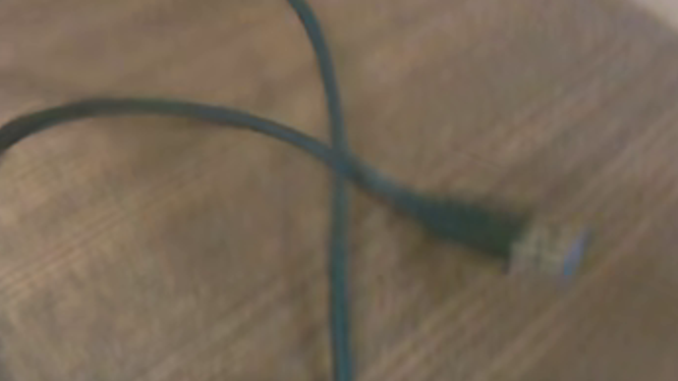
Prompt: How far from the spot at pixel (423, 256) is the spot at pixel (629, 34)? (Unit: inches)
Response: 5.6in

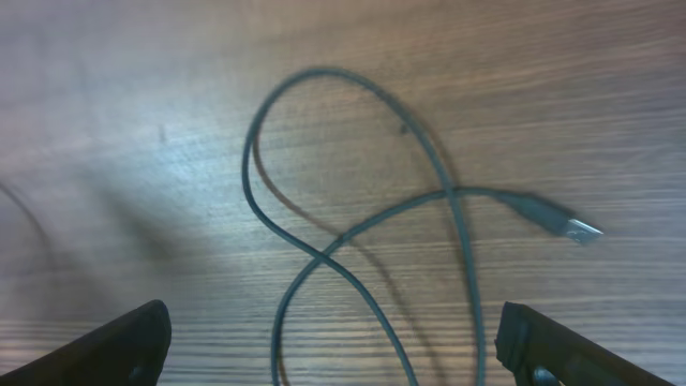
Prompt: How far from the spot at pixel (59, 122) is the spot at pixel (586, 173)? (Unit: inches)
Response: 14.1in

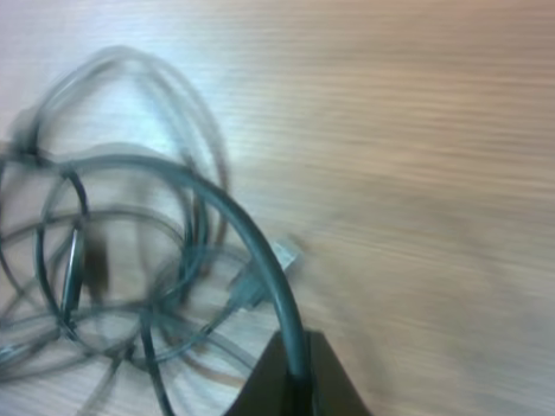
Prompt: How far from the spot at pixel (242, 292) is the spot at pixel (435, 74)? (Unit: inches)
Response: 4.7in

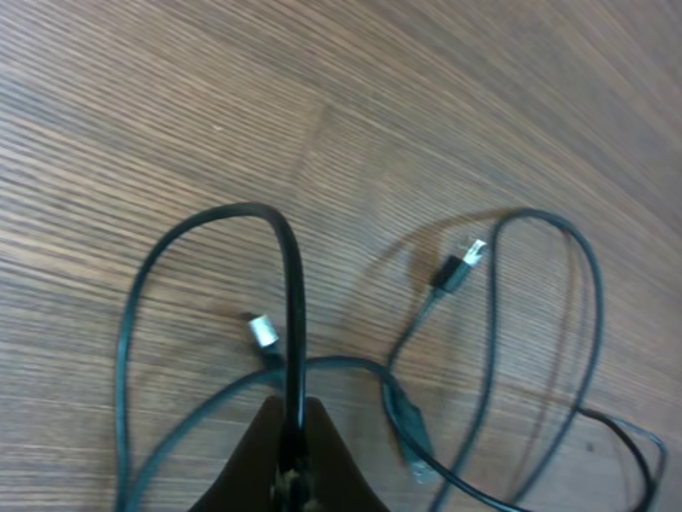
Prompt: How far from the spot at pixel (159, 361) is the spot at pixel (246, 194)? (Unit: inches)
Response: 2.7in

